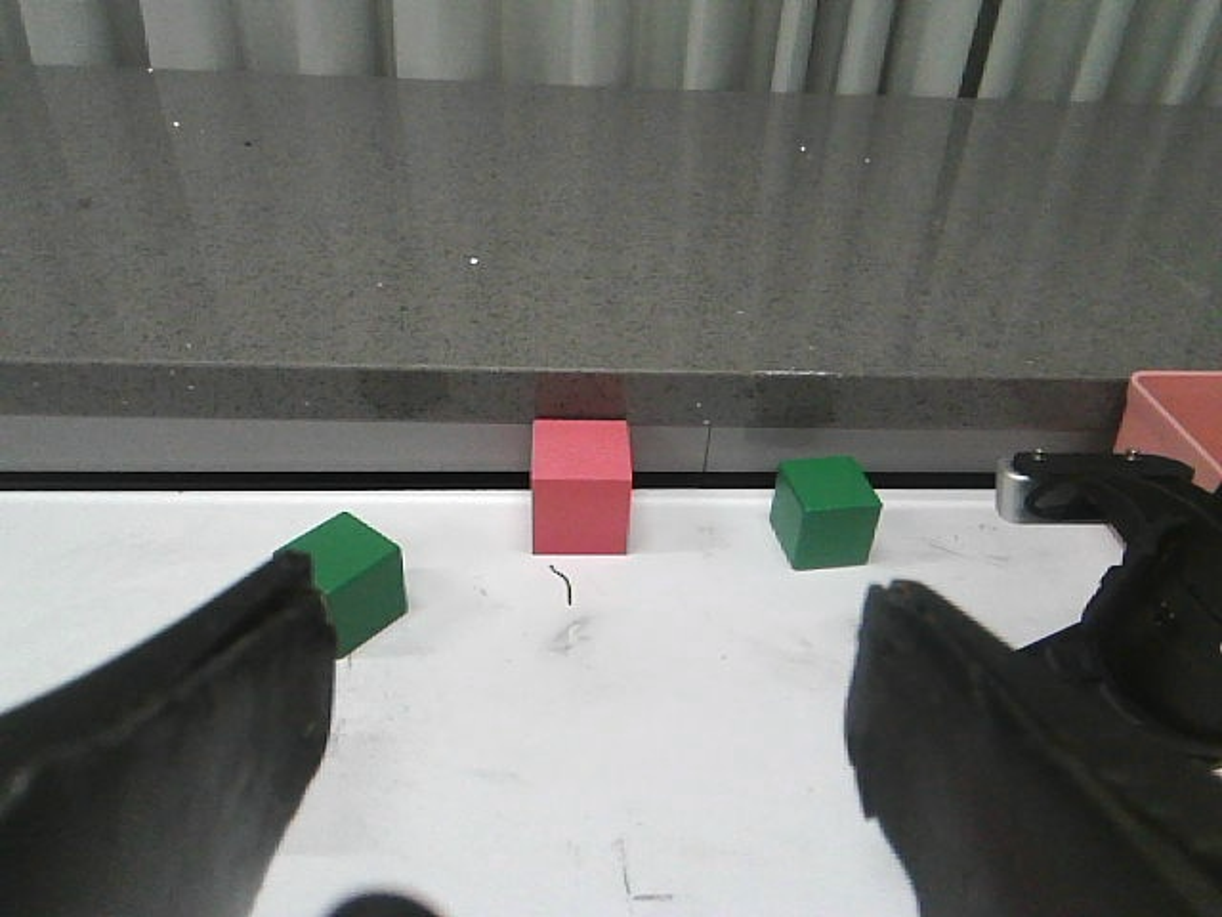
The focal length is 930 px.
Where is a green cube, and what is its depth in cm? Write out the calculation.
Position in the image: (825, 501)
Opposite edges: (770, 512), (879, 512)
Size in the image = 879 - 770 = 109 px
True size ≈ 6.9 cm
Distance = focal length × true size / size in the image = 930 × 6.9 / 109 = 58.9 cm
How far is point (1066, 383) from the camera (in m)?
0.594
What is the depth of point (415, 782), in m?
0.445
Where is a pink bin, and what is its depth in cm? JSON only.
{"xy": [1173, 411], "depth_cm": 59.5}
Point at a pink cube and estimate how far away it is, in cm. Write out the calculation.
Position in the image: (583, 457)
Opposite edges: (581, 421), (581, 553)
Size in the image = 553 - 421 = 132 px
True size ≈ 8.1 cm
Distance = focal length × true size / size in the image = 930 × 8.1 / 132 = 57.1 cm
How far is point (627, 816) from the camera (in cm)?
43.4
